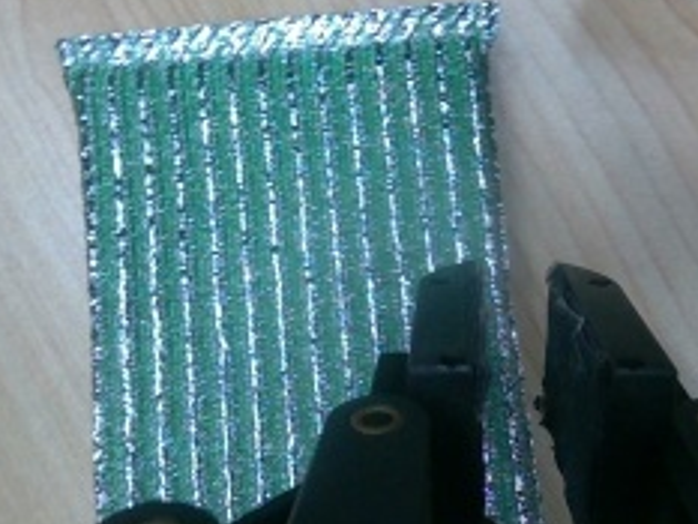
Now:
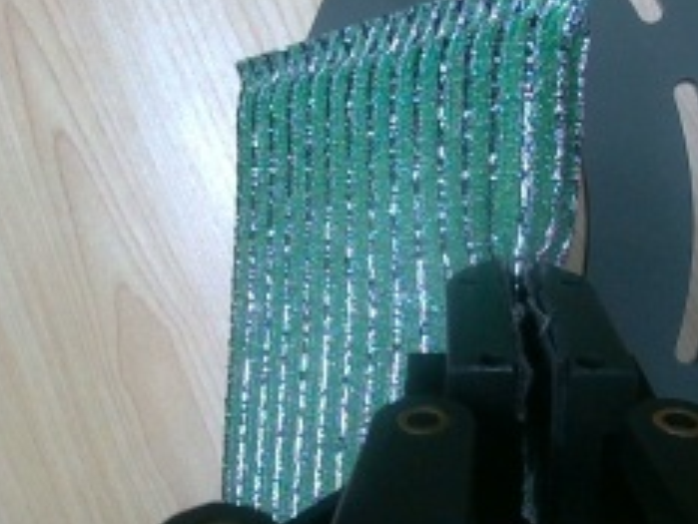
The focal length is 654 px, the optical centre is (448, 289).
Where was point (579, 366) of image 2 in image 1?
on the gripper
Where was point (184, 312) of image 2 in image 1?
out of view
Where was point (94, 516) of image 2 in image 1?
[3, 288]
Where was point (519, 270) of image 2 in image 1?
moved
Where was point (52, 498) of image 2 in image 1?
out of view
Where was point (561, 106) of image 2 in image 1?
moved
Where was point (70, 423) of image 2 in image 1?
out of view
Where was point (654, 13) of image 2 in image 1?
out of view
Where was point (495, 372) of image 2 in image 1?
on the gripper
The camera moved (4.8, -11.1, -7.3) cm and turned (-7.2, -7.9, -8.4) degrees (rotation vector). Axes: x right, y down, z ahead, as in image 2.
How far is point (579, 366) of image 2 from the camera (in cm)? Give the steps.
Match in image 1: it moves with the camera, so can't triangulate
Estimated depth: about 7.7 cm
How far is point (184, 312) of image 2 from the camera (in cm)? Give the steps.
Match in image 1: out of view, so can't triangulate
Estimated depth: about 22.2 cm
